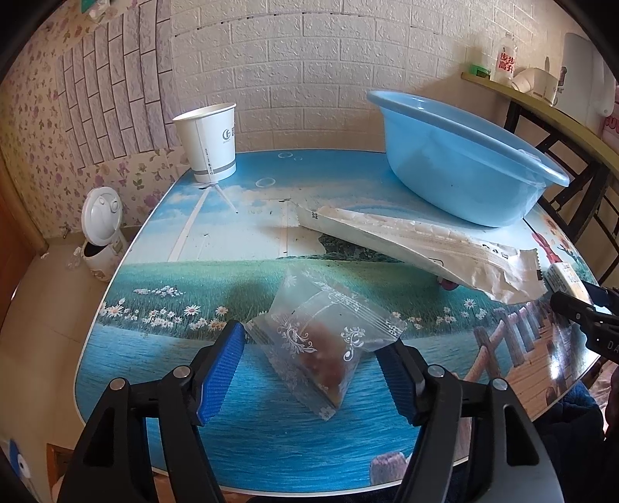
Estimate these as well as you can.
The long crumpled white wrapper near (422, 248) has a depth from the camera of 13.4 cm.
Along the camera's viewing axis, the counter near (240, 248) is 17.0 cm out.
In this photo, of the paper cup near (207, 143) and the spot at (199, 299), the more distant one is the paper cup near (207, 143).
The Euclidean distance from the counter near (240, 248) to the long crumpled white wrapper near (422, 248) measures 12.5 cm.
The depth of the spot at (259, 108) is 58.7 cm.
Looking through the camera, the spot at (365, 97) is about 55.6 cm away.
